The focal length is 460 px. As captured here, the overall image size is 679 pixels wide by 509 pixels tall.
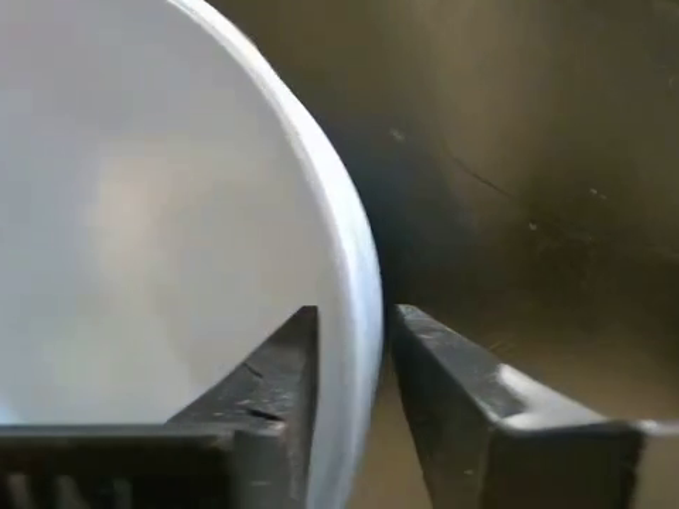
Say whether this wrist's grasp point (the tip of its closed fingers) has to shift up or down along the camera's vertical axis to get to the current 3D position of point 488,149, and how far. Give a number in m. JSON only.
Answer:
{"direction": "up", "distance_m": 0.050}

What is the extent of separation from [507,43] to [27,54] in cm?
13.3

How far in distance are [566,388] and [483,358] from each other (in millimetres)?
72

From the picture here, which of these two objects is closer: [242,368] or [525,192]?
[242,368]

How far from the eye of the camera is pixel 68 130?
0.449ft

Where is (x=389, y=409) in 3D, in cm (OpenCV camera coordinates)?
(1.6, 5.0, 15.1)

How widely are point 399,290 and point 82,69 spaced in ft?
0.38

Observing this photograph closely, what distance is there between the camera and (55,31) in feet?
0.38

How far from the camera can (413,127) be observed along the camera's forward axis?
0.15 meters

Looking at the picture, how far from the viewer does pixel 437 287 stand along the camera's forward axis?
0.15 m

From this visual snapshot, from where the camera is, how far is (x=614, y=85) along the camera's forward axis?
125 millimetres

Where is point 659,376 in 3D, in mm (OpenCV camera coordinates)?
(85, 33, 125)

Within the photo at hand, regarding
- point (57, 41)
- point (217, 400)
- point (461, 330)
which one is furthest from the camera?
point (461, 330)

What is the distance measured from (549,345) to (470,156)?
0.06 meters

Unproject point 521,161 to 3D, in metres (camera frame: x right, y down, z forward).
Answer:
(0.053, -0.027, 0.136)

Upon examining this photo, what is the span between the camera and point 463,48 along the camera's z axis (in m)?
0.14

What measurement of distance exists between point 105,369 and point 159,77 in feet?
0.30

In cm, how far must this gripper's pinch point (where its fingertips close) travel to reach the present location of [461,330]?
4.9

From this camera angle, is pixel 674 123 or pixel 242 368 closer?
pixel 242 368

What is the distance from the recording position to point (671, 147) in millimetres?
121

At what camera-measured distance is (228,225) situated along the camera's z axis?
0.14m

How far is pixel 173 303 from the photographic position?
0.491 feet

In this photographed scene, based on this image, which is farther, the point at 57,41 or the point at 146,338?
the point at 146,338

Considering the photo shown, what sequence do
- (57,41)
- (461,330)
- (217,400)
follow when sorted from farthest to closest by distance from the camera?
1. (461,330)
2. (57,41)
3. (217,400)

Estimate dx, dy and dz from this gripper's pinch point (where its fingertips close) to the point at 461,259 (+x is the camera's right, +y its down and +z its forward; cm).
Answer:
(3.1, -1.7, 3.5)

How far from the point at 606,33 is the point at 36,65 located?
0.507 ft

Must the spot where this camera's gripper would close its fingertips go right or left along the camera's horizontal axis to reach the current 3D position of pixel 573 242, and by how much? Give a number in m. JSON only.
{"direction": "right", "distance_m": 0.059}
